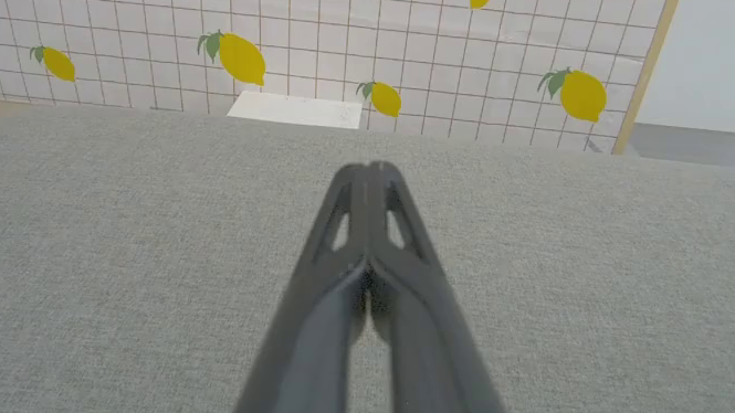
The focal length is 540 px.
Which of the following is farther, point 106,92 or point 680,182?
point 106,92

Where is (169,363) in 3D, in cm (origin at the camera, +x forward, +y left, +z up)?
(24.4, 8.7, -6.8)

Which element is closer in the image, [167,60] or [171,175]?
[171,175]

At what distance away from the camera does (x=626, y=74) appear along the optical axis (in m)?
0.902

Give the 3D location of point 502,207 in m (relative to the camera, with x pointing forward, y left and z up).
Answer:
(0.365, -0.087, 0.000)

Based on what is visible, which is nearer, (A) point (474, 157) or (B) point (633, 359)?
(B) point (633, 359)

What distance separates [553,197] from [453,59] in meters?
0.576

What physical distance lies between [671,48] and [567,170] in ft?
2.708

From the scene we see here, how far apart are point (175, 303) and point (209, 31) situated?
0.740 meters

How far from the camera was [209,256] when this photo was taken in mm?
298

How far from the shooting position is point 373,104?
3.163 ft

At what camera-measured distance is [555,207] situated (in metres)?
0.371

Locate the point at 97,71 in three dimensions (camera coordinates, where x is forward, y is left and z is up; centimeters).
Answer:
(95.4, 49.6, 24.7)

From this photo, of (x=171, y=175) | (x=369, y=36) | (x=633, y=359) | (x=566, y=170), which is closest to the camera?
(x=633, y=359)

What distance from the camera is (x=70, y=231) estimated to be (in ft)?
1.017

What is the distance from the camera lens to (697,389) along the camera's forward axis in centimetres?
25.8

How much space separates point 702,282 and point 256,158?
0.288 m

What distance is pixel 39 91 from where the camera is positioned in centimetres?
98.2

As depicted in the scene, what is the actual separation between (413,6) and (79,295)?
0.724m

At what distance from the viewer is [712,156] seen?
3.849 ft

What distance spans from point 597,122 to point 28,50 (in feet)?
3.362

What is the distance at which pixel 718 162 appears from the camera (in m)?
1.169

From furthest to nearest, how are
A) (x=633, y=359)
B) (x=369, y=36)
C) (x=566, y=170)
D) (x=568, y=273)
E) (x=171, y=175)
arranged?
(x=369, y=36)
(x=566, y=170)
(x=171, y=175)
(x=568, y=273)
(x=633, y=359)
